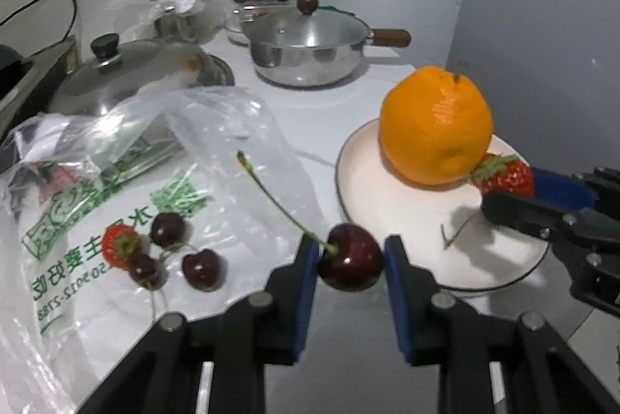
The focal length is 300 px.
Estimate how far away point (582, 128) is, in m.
0.341
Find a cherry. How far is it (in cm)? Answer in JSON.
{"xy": [203, 267], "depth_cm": 16.4}
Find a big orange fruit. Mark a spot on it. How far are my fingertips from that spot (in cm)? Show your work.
Where the fingertips would meet: pixel (349, 248), depth ≈ 13.1 cm
Big orange fruit: pixel (436, 117), depth ≈ 19.8 cm
Forward = object depth - fingertip depth = 19.8 - 13.1 = 6.7 cm
Right of the fingertips ≈ 6.0 cm
Down from the fingertips ≈ -7.1 cm
Total distance = √(forward² + right² + down²) = √(6.7² + 6.0² + (-7.1)²) = 11.5 cm
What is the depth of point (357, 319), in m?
0.174
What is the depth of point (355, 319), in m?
0.174
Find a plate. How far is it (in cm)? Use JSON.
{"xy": [487, 256], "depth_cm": 20.4}
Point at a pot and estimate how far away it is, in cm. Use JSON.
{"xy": [303, 47], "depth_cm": 31.1}
